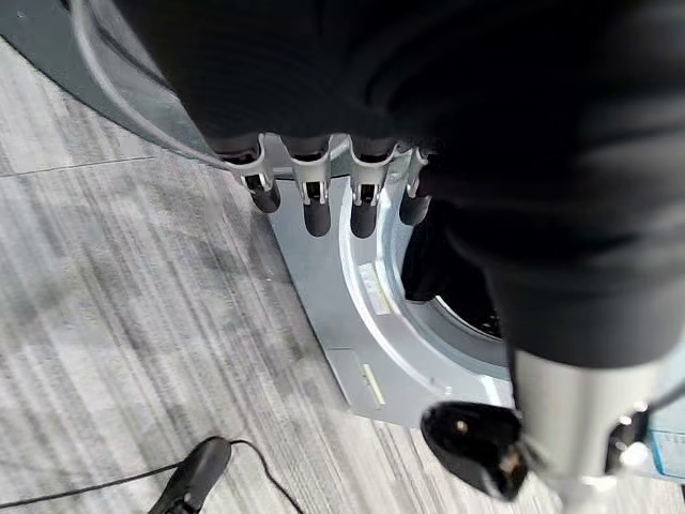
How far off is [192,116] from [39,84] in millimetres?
648

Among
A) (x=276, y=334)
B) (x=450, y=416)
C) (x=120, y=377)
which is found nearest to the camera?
(x=450, y=416)

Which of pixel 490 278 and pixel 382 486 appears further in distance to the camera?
pixel 382 486

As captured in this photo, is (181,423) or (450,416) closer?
(450,416)

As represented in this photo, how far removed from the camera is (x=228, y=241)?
0.645 metres

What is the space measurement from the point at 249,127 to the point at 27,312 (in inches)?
21.95

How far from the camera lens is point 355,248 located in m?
0.549

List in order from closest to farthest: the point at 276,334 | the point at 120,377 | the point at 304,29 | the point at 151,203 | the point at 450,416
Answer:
the point at 304,29, the point at 450,416, the point at 120,377, the point at 151,203, the point at 276,334

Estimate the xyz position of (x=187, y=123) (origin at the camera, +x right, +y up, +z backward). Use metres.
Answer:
(-0.165, 0.153, -0.341)

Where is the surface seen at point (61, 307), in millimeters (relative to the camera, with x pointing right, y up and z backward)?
(-410, -46, -476)

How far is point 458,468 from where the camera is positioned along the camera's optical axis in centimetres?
10.7

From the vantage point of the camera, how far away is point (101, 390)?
486mm

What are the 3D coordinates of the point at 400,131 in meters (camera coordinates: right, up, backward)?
(0.010, 0.030, -0.071)

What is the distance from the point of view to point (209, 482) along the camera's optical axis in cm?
53.3

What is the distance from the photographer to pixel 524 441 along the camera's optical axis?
9.1 centimetres

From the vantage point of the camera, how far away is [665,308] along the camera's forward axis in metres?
0.060

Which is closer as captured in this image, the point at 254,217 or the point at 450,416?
the point at 450,416

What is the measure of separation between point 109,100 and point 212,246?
0.337 meters

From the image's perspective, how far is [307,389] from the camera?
69.3cm

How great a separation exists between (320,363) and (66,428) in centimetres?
41.7

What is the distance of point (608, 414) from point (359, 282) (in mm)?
494

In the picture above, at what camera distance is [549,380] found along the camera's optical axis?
0.246ft

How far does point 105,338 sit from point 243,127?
1.805ft
